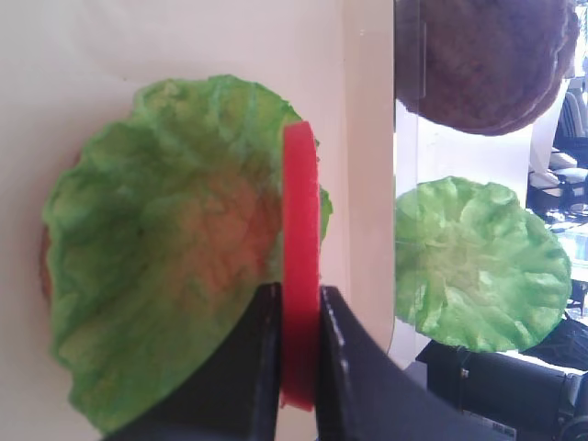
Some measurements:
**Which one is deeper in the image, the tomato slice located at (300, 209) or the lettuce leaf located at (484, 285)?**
The lettuce leaf

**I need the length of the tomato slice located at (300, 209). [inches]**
2.7 in

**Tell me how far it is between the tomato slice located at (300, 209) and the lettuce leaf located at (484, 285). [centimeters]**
22.6 cm

